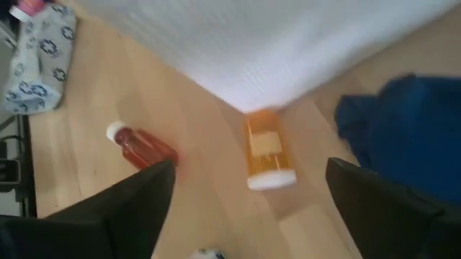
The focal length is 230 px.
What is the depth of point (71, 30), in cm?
42.5
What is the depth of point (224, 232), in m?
0.234
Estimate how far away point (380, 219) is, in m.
0.074
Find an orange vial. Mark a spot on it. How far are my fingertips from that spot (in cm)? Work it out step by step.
Where the fingertips would meet: at (252, 166), depth: about 10.9 cm
Orange vial: at (272, 175), depth: about 20.1 cm
Forward = object depth - fingertip depth = 20.1 - 10.9 = 9.2 cm
Right of the fingertips: about 2.7 cm
Down from the fingertips: about 2.4 cm
Distance = sqrt(forward^2 + right^2 + down^2) = sqrt(9.2^2 + 2.7^2 + 2.4^2) = 9.9 cm
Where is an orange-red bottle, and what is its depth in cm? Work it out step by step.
Pixel: (146, 150)
Edge pixels: (131, 163), (149, 133)
Size in pixels = sqrt((149 - 131)^2 + (163 - 133)^2) = 35 px
True size: about 4.1 cm
Depth = focal length * true size / size in pixels = 230 * 4.1 / 35 = 26.9 cm
